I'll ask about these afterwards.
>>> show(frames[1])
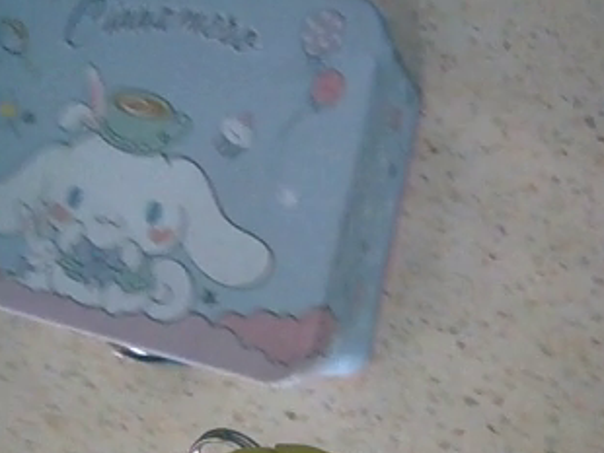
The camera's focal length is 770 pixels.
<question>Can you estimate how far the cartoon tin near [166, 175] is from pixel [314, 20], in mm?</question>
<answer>About 73mm.</answer>
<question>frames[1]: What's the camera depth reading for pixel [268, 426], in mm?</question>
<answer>About 312mm.</answer>
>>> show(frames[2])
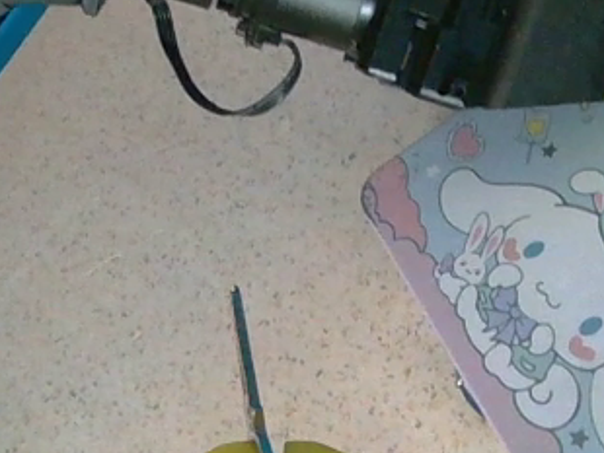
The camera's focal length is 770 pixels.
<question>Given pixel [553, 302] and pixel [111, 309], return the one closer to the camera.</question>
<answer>Pixel [553, 302].</answer>
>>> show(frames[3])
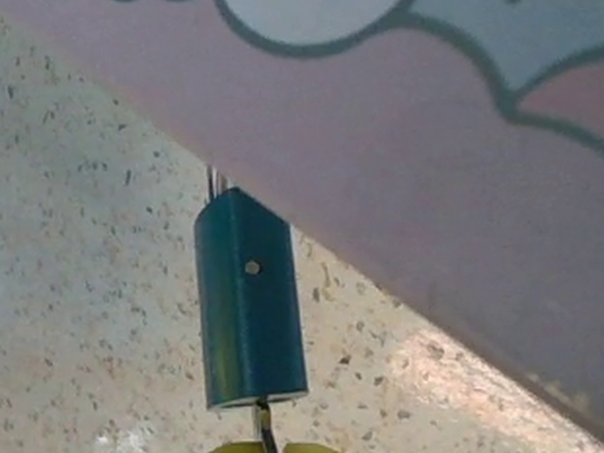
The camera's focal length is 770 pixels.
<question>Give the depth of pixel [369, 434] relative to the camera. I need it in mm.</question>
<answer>About 163mm.</answer>
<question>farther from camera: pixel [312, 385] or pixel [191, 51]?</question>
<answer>Pixel [312, 385].</answer>
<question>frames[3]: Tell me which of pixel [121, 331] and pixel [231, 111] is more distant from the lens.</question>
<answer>Pixel [121, 331].</answer>
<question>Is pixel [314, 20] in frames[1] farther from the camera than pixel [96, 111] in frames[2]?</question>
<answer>No.</answer>
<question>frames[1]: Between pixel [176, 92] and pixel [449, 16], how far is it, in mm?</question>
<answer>About 123mm.</answer>
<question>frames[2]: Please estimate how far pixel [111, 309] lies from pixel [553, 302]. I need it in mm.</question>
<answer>About 296mm.</answer>
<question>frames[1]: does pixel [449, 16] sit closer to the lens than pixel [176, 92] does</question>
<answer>No.</answer>
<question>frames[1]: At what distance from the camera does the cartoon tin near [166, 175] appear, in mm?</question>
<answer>About 261mm.</answer>
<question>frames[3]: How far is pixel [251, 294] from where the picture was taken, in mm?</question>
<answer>About 84mm.</answer>
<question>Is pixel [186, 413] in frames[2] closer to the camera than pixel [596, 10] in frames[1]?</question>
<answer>No.</answer>
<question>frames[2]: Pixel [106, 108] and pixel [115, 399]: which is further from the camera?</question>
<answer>Pixel [106, 108].</answer>
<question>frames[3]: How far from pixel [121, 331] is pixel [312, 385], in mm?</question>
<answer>About 75mm.</answer>
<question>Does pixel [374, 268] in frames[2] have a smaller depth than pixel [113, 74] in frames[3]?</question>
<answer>No.</answer>
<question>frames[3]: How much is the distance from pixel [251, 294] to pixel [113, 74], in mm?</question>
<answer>About 28mm.</answer>
